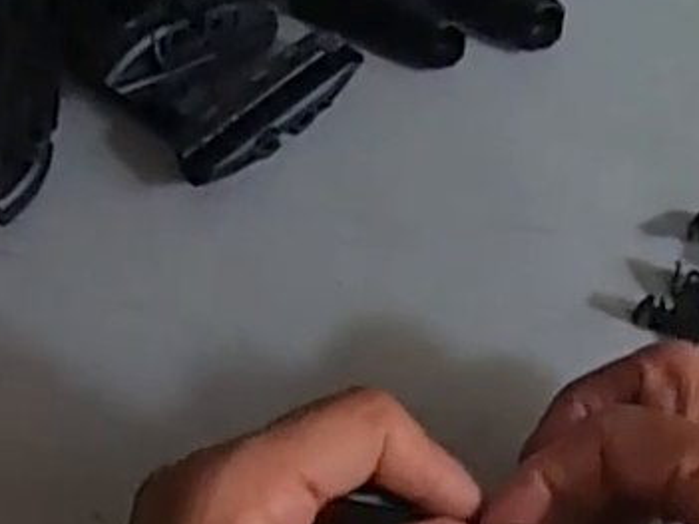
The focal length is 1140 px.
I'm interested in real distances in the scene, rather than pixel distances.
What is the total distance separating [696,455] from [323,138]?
19.2 centimetres

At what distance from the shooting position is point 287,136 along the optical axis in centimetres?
39.8

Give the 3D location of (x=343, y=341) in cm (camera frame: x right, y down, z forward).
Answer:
(-0.2, 2.5, 36.5)

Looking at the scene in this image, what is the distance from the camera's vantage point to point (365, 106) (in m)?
0.397

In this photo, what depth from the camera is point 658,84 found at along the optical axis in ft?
1.238

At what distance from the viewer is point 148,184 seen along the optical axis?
39.8 cm

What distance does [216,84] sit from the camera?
1.287 feet

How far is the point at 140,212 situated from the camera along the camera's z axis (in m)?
0.395

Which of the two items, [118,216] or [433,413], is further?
[118,216]

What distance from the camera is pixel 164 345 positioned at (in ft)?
1.255

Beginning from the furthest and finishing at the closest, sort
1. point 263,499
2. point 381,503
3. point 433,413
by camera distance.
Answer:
point 433,413 > point 381,503 > point 263,499

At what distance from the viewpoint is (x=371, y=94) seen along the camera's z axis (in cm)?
39.6

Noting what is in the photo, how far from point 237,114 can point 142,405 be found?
0.101 meters

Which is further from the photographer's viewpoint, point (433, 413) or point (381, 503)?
point (433, 413)

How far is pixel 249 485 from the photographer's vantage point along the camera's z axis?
24.5 centimetres

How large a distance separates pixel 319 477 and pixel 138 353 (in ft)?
0.465

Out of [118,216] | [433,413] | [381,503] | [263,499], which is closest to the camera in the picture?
[263,499]

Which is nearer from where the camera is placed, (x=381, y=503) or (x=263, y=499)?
(x=263, y=499)

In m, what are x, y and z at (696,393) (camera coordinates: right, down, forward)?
(0.087, 0.033, 0.281)

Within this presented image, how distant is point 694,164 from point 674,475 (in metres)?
0.146

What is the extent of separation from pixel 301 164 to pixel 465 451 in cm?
11.5

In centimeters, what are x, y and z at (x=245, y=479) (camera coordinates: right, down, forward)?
(-2.2, 4.6, 24.5)

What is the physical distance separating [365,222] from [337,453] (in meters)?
0.153
